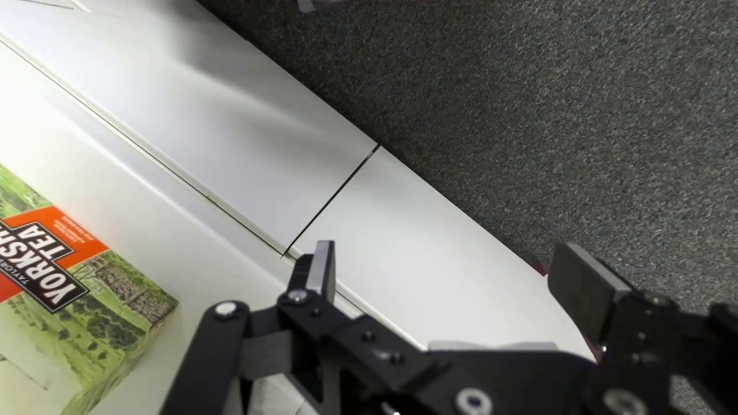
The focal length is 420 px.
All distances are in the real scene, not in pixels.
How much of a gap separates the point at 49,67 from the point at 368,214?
436 mm

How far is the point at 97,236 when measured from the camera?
411mm

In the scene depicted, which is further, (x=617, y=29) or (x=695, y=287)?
(x=695, y=287)

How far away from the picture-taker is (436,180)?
4.135 ft

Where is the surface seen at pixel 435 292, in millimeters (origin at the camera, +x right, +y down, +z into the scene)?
(95, 120, 609)

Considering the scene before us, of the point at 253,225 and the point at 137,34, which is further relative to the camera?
the point at 137,34

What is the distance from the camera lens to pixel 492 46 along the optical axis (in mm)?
1113

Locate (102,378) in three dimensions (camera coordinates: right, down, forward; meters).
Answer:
(-0.214, 0.136, 0.338)

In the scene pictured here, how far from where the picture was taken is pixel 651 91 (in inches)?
42.54

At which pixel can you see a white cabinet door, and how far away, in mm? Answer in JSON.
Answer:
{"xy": [473, 302], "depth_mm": 675}

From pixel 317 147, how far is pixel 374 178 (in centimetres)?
14.4

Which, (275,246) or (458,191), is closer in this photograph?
(275,246)

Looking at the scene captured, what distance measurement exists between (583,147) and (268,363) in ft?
4.020

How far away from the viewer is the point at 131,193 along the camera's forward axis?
388 mm

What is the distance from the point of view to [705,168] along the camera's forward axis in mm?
1114

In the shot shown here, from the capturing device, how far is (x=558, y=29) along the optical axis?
1.073 metres

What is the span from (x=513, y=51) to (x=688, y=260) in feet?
2.567

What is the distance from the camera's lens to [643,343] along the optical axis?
9.3 centimetres
